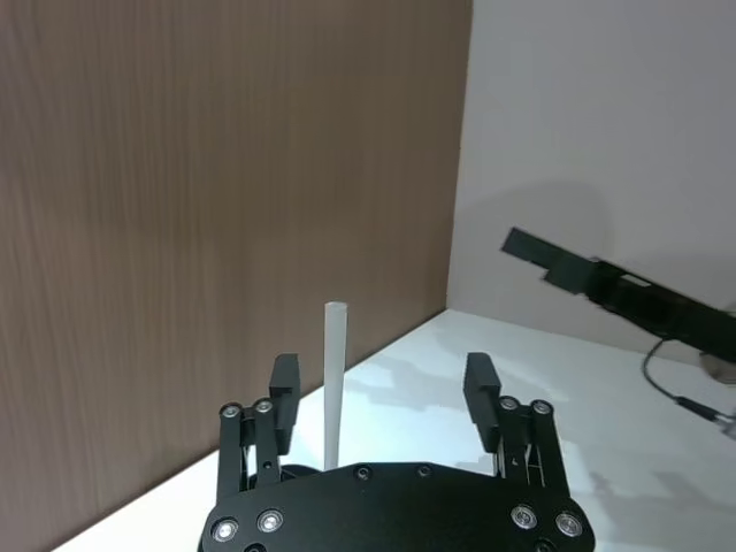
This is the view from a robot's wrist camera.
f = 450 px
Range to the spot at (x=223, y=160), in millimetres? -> 353
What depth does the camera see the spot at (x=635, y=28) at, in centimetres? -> 63.6
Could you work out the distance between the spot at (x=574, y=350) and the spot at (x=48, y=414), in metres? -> 0.691
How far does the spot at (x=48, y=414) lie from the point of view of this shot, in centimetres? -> 28.3
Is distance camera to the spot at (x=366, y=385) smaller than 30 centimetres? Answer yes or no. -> No
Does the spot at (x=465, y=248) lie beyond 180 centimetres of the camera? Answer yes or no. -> No
